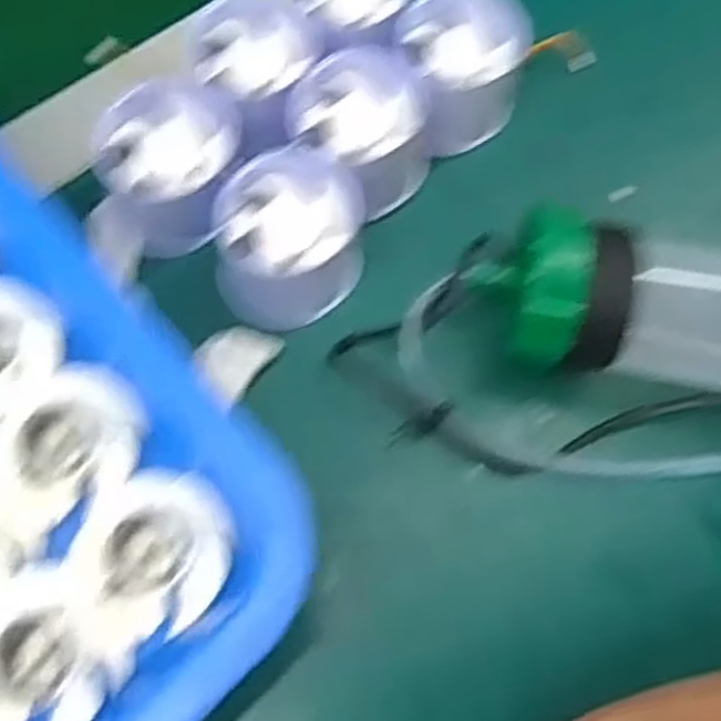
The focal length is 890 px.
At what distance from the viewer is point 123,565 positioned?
26.7cm

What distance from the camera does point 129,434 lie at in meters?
0.28

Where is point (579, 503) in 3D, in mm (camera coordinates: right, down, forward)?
(85, 55, 354)

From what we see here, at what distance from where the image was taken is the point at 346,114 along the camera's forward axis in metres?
0.36

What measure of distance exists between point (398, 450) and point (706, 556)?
125 mm

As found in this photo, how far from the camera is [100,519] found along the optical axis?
0.27m

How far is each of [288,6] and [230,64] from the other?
0.130 ft

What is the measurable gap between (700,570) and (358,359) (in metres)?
0.15

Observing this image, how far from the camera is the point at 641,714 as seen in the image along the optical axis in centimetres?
23.1

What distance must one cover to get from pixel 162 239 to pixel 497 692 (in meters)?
0.22

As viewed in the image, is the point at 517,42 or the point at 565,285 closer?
the point at 565,285

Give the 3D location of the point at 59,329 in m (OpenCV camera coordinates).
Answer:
(-0.097, -0.010, 0.287)

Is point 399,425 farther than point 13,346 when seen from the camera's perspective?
Yes

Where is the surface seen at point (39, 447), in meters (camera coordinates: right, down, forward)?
(-0.099, 0.026, 0.277)

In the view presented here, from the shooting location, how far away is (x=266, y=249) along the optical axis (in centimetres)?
34.7

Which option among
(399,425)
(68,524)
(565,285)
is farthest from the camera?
(399,425)

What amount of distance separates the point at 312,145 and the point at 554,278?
0.367 ft

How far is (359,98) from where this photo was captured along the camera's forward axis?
363 millimetres

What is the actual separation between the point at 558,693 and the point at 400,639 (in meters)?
0.06

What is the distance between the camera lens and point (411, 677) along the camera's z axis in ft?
1.12

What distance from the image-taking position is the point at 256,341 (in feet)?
1.16

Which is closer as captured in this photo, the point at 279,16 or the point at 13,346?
the point at 13,346

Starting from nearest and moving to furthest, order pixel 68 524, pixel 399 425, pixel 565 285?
pixel 68 524 → pixel 565 285 → pixel 399 425
